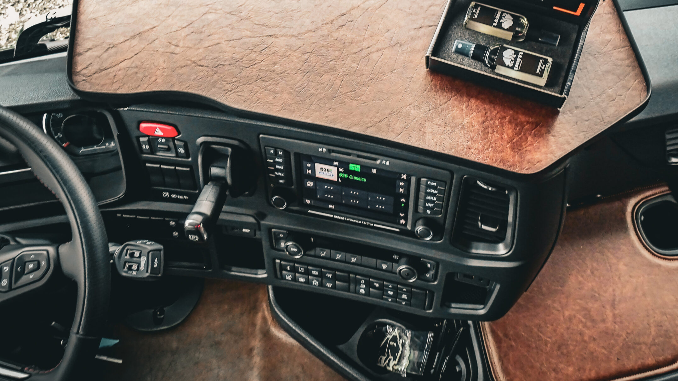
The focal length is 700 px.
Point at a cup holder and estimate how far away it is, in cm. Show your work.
Position in the image: (419, 358)
Edge pixels: (359, 337), (471, 377)
Size in the image = sqrt((471 - 359)^2 + (377 - 337)^2) = 119 px
Actual size: about 20.0 cm
Distance = focal length * actual size / size in the image = 700 * 20.0 / 119 = 117.6 cm
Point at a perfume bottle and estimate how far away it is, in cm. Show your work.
Position in the image: (508, 61)
Edge pixels: (453, 46), (548, 72)
Size in the image = sqrt((548 - 453)^2 + (72 - 46)^2) = 98 px
Actual size: about 11.3 cm
Distance = focal length * actual size / size in the image = 700 * 11.3 / 98 = 80.7 cm
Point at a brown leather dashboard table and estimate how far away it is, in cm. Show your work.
Position in the image: (344, 35)
Edge pixels: (74, 7), (638, 64)
Size in the image = sqrt((638 - 74)^2 + (64 - 7)^2) = 567 px
Actual size: about 70.4 cm
Distance = focal length * actual size / size in the image = 700 * 70.4 / 567 = 86.9 cm
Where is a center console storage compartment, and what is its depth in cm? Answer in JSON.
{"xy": [546, 334], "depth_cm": 113.3}
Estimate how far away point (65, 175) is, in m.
0.825
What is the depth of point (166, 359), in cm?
126.5
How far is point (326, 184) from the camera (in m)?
0.900
